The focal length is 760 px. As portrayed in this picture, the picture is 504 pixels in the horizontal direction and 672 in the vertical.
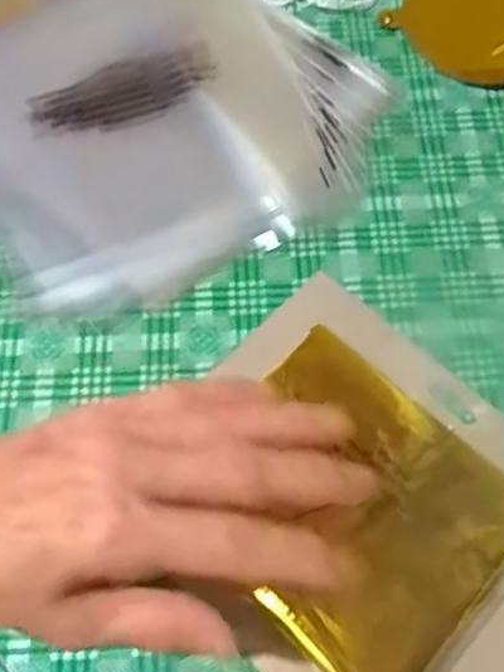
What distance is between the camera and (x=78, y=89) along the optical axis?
456 mm

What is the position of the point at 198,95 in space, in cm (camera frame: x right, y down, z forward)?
(-3.2, -14.5, 45.0)

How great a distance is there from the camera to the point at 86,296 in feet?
1.32

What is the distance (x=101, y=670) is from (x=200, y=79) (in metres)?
0.32

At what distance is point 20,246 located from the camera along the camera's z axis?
0.42 m

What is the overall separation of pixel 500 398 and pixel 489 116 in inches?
7.22

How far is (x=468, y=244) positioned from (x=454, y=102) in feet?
0.33

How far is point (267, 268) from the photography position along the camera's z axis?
0.42m

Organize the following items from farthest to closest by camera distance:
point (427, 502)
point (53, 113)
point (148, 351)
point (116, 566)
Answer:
1. point (53, 113)
2. point (148, 351)
3. point (427, 502)
4. point (116, 566)

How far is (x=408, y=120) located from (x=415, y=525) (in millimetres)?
243

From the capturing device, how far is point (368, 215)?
1.420 ft

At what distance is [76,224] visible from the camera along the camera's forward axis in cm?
41.8

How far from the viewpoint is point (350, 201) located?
434 millimetres

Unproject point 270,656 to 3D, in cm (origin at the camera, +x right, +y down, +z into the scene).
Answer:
(0.8, 13.7, 33.8)

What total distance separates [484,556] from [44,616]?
19.1cm

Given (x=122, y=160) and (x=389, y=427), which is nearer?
(x=389, y=427)

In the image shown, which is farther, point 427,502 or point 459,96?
point 459,96

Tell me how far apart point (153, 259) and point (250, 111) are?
113 mm

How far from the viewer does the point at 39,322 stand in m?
0.40

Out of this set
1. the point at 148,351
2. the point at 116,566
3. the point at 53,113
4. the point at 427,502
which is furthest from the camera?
the point at 53,113

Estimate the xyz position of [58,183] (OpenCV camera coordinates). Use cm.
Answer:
(-11.1, -8.8, 43.1)

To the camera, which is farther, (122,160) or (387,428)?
(122,160)

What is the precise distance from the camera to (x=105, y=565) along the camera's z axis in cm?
27.2
